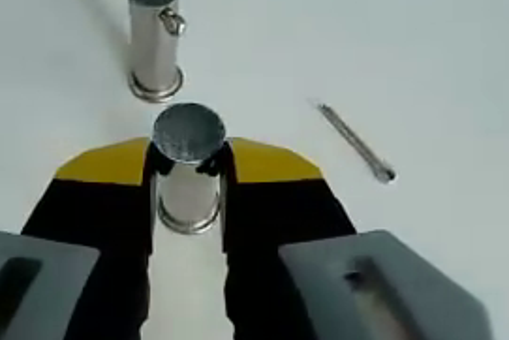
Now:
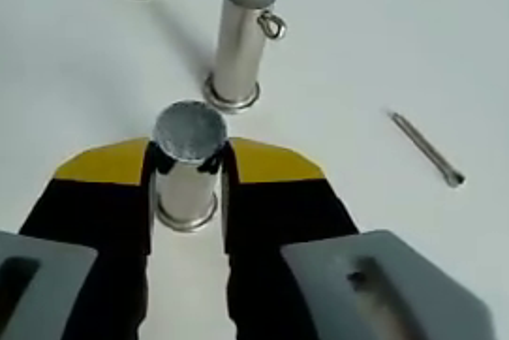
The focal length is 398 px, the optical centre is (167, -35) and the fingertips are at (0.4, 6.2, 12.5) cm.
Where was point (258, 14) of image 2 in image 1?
[160, 11]
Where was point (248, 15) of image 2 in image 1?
[155, 12]
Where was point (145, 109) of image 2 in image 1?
[86, 101]
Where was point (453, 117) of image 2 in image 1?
[388, 110]
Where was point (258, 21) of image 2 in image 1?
[161, 18]
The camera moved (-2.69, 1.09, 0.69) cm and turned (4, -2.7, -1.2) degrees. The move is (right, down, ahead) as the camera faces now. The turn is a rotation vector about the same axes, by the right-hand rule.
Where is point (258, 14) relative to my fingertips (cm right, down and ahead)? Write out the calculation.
Same point in image 1: (160, 11)
Lens distortion: small
With the camera's turn undone = (160, 11) rotated by (-4, 2.7, 1.2) degrees = (178, 39)
Shift in x = 178 - 258 = -80 px
Pixels from centre = 178 - 167 = 11 px
Depth = (focal length × move right - pixels from centre × move ahead) / shift = (398 × (-2.69) - 11 × 0.69) / (-80) = (-1070.62 - 7.59) / (-80) = -1078.21 / (-80) = 13.5 cm
Right of the camera = (x - centre x) × depth / focal length = (258 - 167) × 13.5 / 398 = 3.1 cm
Down from the camera = (y - centre y) × depth / focal length = (14 - (-35)) × 13.5 / 398 = 1.7 cm
From the fingertips = (right, down, depth) - fingertips = (3.1, 1.7, 13.5) - (0.4, 6.2, 12.5) = (2.7, -4.5, 1.0) cm
Between the fingers? no
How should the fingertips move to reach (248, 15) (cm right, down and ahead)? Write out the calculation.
Same point in image 1: (155, 12)
Lens distortion: small
With the camera's turn undone = (155, 12) rotated by (-4, 2.7, 1.2) degrees = (172, 40)
Shift in x = 172 - 248 = -76 px
Pixels from centre = 172 - 167 = 5 px
Depth = (focal length × move right - pixels from centre × move ahead) / shift = (398 × (-2.69) - 5 × 0.69) / (-76) = (-1070.62 - 3.45) / (-76) = -1074.07 / (-76) = 14.1 cm
Right of the camera = (x - centre x) × depth / focal length = (248 - 167) × 14.1 / 398 = 2.9 cm
Down from the camera = (y - centre y) × depth / focal length = (15 - (-35)) × 14.1 / 398 = 1.8 cm
From the fingertips = (right, down, depth) - fingertips = (2.9, 1.8, 14.1) - (0.4, 6.2, 12.5) = (2.5, -4.4, 1.6) cm
Between the fingers? no
